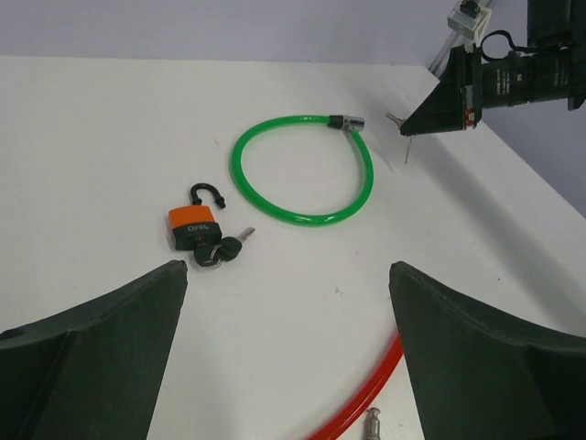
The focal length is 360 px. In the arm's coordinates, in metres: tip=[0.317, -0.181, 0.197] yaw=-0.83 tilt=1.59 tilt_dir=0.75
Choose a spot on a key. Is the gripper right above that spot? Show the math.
Key: pixel (231, 245)
Where the gripper would land: (220, 394)
Offset right in the picture ~ -0.009 m (as if seen from straight overhead; perspective puts the point's pixel right of the landing spot)
Offset up in the picture ~ 0.134 m
Picture right, in the arm's axes = (cos(yaw), sin(yaw)) = (cos(-0.83), sin(-0.83)) = (0.675, -0.738)
Picture up, in the arm's axes = (-sin(yaw), cos(yaw)) = (0.738, 0.675)
Move = offset right * picture right + offset up * picture up = -0.009 * (0.675, -0.738) + 0.134 * (0.738, 0.675) = (0.093, 0.097) m
New position = tip + move = (0.317, -0.181) + (0.093, 0.097) = (0.410, -0.084) m
Length of the move = sqrt(0.093**2 + 0.097**2) = 0.134 m
Lined up (within 0.02 m)? 0.134 >= 0.02, so no
